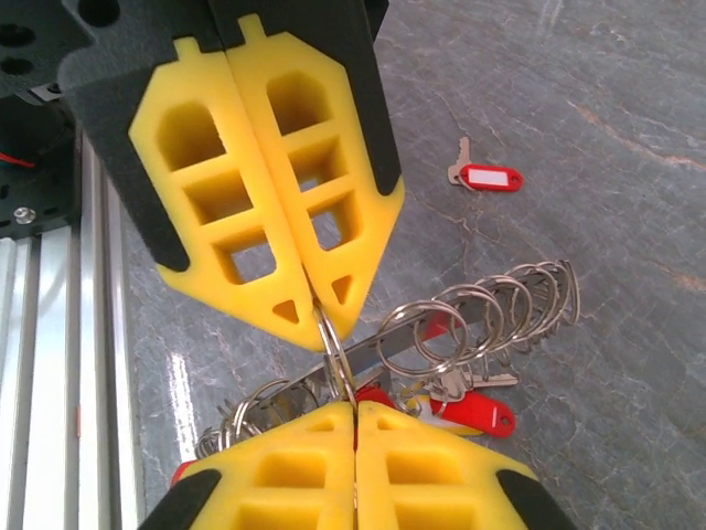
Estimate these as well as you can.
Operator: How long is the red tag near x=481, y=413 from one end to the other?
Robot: I'd say 0.038m.
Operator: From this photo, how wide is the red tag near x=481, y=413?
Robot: I'd estimate 0.018m.
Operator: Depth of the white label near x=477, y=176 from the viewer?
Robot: Depth: 0.332m.
